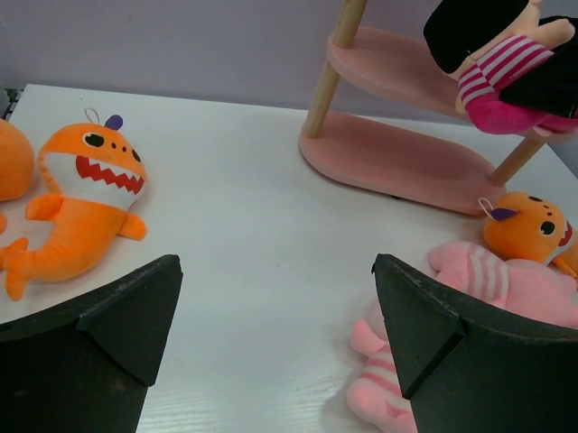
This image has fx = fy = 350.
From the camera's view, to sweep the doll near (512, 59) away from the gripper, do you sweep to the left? no
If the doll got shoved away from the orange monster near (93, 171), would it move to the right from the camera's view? yes
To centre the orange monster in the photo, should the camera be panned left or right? left
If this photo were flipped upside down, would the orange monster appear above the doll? yes
